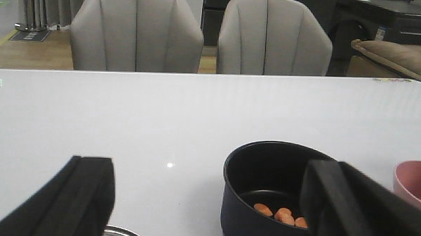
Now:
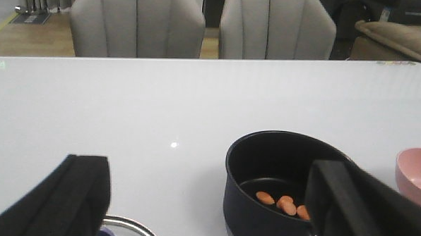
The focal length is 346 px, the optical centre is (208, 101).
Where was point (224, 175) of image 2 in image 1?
[222, 185]
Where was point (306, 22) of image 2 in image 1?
[303, 39]
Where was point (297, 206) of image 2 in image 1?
[295, 218]
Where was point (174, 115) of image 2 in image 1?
[172, 128]
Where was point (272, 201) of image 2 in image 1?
[270, 213]
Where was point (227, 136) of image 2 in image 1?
[225, 148]
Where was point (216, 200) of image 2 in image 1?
[213, 211]
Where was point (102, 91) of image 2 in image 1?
[100, 103]
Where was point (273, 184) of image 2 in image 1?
[271, 197]
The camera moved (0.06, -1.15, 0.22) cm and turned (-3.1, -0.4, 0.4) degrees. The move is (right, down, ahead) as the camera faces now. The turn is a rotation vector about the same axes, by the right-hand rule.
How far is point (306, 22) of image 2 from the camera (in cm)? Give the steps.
Same point in image 1: (303, 39)
Lens distortion: small
With the camera's turn undone = (303, 39) rotated by (3.1, 0.4, -0.4) degrees = (306, 19)
Disparity in y = 19 - 22 = -3 px, too small to triangulate
Depth by eye ≈ 133.2 cm
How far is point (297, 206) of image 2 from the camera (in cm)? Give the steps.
Same point in image 1: (295, 218)
Lens distortion: small
With the camera's turn undone = (295, 218) rotated by (3.1, 0.4, -0.4) degrees = (297, 197)
Disparity in y = 197 - 206 = -9 px, too small to triangulate
Depth by eye ≈ 46.8 cm
